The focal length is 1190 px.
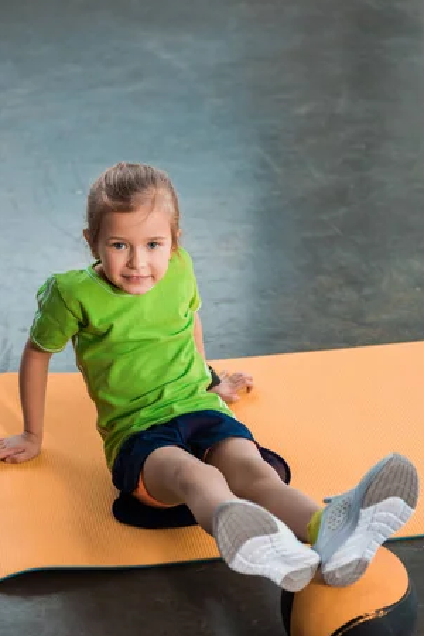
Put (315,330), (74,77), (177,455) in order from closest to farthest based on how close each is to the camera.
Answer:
1. (177,455)
2. (315,330)
3. (74,77)

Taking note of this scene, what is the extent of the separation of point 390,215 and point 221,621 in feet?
6.44

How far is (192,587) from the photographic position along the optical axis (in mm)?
2237

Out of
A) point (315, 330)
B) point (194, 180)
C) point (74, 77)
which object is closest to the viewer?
point (315, 330)

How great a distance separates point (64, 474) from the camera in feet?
8.28

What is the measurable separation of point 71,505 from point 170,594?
322 mm

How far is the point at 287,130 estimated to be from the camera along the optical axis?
444 centimetres

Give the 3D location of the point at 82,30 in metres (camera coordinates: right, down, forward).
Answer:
(-0.59, -1.31, 5.40)

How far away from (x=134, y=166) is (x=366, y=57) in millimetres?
3047

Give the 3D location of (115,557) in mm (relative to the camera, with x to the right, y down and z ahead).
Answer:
(-187, 463, 2287)

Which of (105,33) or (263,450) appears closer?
(263,450)

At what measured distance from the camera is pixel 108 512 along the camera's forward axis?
94.9 inches

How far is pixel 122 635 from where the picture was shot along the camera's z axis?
2128 mm

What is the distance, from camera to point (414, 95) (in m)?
4.72

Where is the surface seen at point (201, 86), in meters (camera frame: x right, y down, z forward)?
(-0.04, -0.94, 4.82)

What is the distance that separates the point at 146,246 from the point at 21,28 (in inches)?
134

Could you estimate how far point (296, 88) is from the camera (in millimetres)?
4807

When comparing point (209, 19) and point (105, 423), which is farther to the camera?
point (209, 19)

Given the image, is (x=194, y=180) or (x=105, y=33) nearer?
(x=194, y=180)

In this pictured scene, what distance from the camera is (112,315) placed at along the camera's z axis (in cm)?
236

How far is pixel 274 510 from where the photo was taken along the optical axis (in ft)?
7.07

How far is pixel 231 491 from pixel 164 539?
0.20 m

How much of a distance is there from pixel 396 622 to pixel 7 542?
0.80 m
